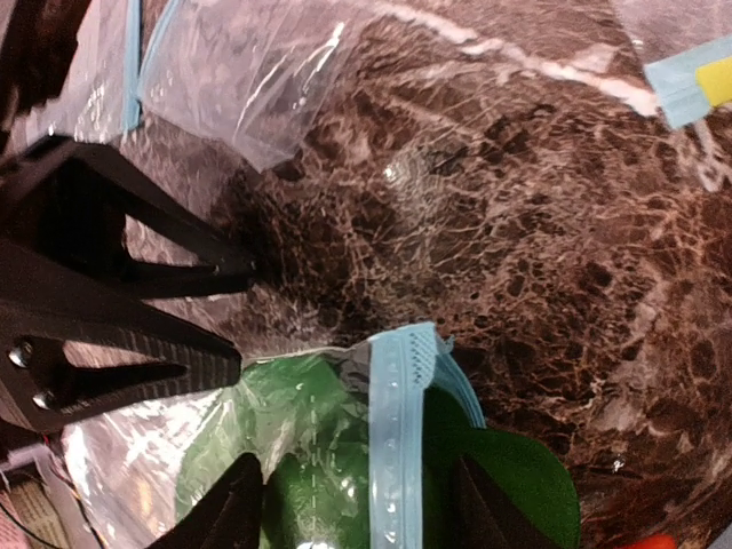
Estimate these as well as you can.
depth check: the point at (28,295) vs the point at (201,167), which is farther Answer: the point at (201,167)
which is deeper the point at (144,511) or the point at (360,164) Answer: the point at (144,511)
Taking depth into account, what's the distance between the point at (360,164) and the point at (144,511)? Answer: 308 mm
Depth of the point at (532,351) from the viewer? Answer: 97 mm
